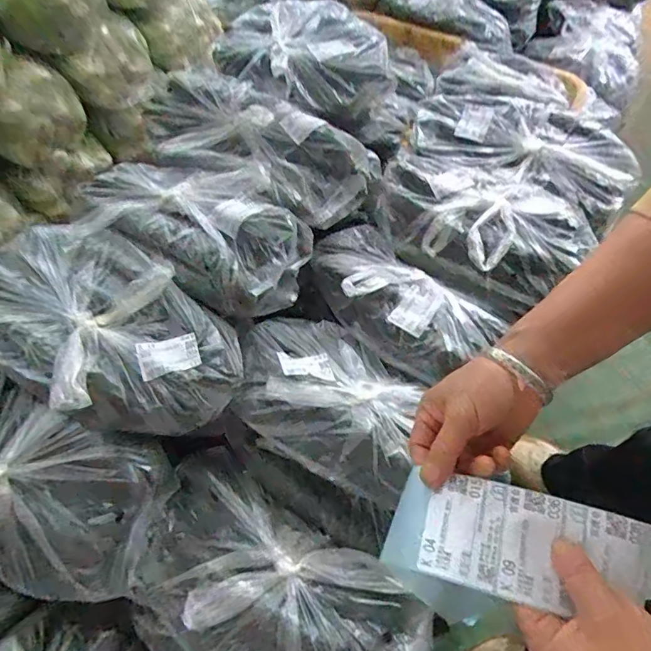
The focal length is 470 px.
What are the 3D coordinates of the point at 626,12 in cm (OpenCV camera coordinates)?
(99.6, -103.6, 155.5)

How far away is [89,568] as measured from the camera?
20.40 inches

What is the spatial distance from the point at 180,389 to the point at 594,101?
1371mm

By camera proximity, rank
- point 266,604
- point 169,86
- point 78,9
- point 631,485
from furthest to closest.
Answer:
1. point 78,9
2. point 169,86
3. point 631,485
4. point 266,604

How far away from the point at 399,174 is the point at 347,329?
0.26m

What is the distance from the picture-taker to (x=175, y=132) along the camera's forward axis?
72.1 centimetres

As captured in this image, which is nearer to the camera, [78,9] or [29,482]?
[29,482]

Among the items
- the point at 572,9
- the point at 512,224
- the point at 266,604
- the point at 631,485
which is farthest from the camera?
the point at 572,9

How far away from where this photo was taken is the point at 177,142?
0.71 metres

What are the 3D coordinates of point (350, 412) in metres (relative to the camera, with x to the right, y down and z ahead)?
(0.029, 0.101, 0.544)

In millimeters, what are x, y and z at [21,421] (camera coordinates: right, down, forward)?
(-366, 115, 566)

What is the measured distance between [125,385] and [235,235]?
235 mm

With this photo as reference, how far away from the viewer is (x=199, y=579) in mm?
529

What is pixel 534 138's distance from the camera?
0.76m

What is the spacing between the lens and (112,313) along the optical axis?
0.58 meters

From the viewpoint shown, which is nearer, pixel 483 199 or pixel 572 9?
pixel 483 199

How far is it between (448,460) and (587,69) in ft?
4.88

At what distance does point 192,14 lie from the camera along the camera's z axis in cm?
111.5

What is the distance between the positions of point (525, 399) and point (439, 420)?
6.5 cm

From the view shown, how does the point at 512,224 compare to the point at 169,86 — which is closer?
the point at 512,224

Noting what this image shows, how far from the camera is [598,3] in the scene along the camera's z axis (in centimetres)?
152.5

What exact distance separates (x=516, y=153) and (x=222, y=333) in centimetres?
54.9

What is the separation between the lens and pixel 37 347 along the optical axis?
537 mm
